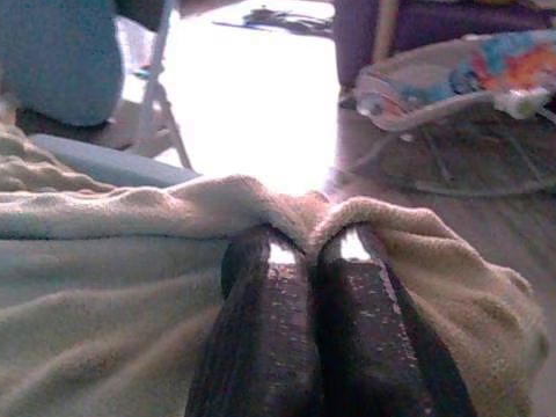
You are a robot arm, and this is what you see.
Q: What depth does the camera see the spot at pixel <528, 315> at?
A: 0.115 meters
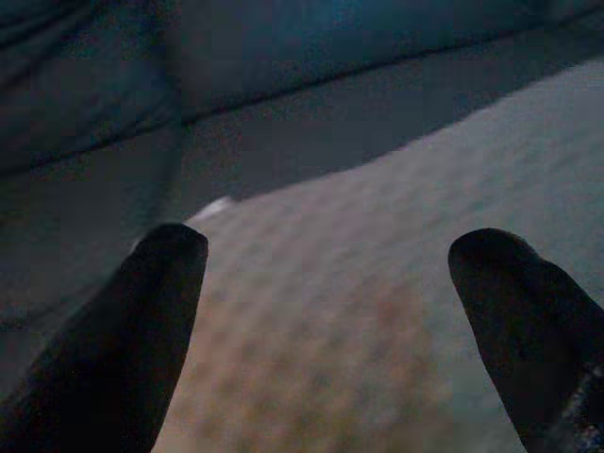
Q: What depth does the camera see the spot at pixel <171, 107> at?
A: 0.548 meters
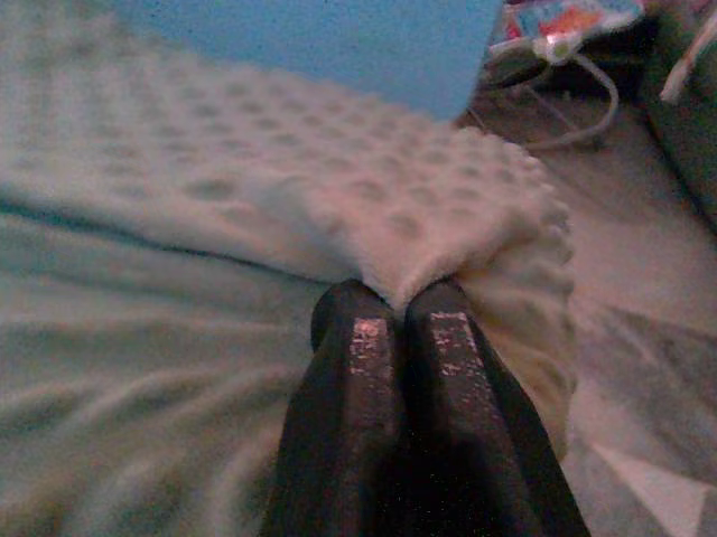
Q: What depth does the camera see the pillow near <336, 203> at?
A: 0.111 meters
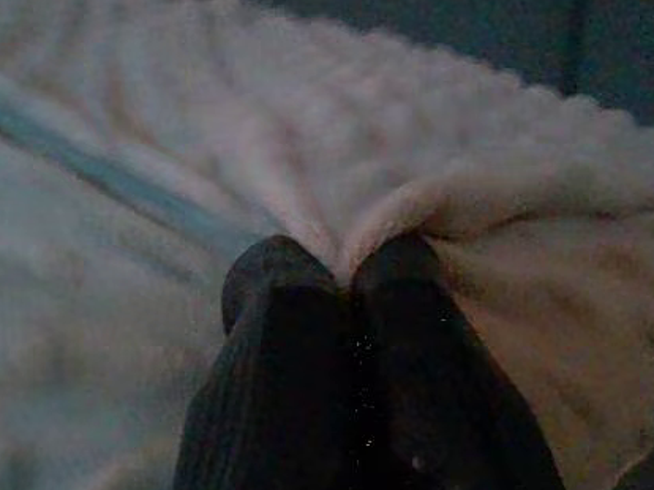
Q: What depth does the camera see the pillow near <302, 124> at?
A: 0.127 meters
